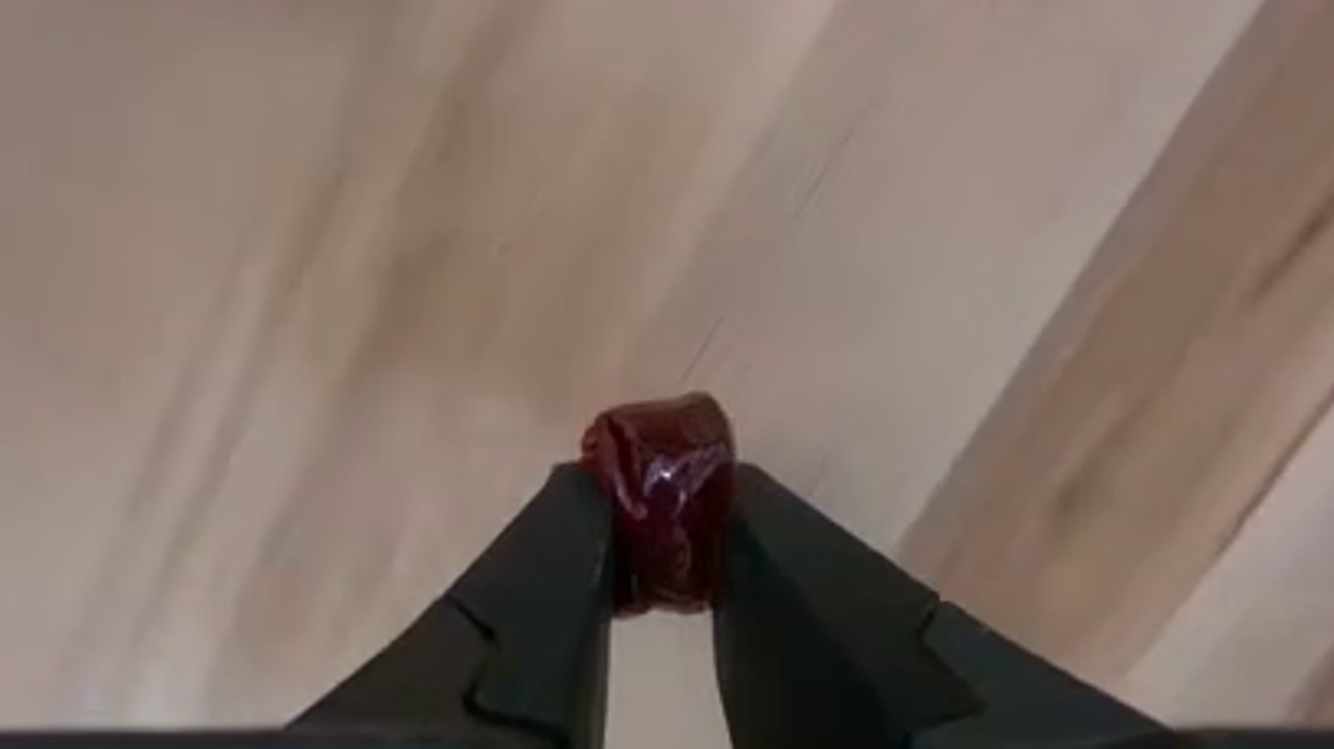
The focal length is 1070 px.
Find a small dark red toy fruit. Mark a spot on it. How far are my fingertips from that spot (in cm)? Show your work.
Where the fingertips would meet: at (677, 520), depth: about 11.0 cm
Small dark red toy fruit: at (655, 445), depth: about 10.4 cm
Forward = object depth - fingertip depth = 10.4 - 11.0 = -0.6 cm
Right of the fingertips: about -0.3 cm
Down from the fingertips: about -0.8 cm
Total distance = sqrt(forward^2 + right^2 + down^2) = sqrt((-0.6)^2 + (-0.3)^2 + (-0.8)^2) = 1.0 cm
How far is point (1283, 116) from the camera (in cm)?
12.1
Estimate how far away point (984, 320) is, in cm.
12.4
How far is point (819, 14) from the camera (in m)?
0.109
